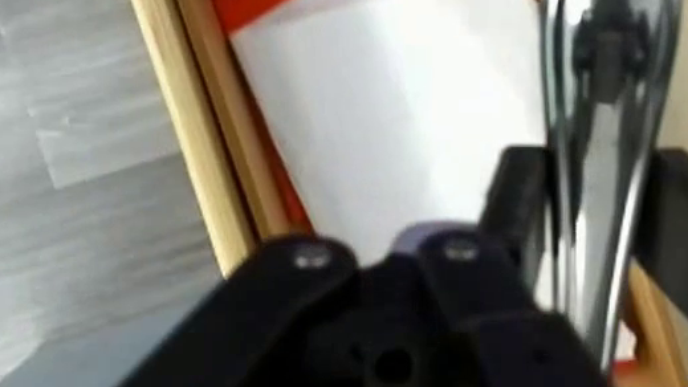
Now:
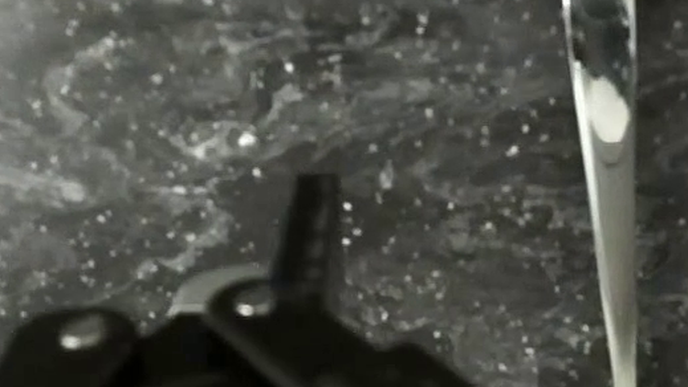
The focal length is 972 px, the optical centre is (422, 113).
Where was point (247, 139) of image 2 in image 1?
out of view
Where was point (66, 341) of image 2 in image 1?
on the gripper
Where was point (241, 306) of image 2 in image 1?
on the gripper
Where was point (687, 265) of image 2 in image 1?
out of view
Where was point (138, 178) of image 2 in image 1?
out of view
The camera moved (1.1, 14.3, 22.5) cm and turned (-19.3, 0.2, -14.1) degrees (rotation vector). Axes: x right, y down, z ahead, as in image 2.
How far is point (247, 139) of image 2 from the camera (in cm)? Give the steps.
Match in image 1: out of view, so can't triangulate
Depth ≈ 18.8 cm
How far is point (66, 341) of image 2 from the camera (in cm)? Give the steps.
Match in image 1: it moves with the camera, so can't triangulate
Depth ≈ 10.4 cm
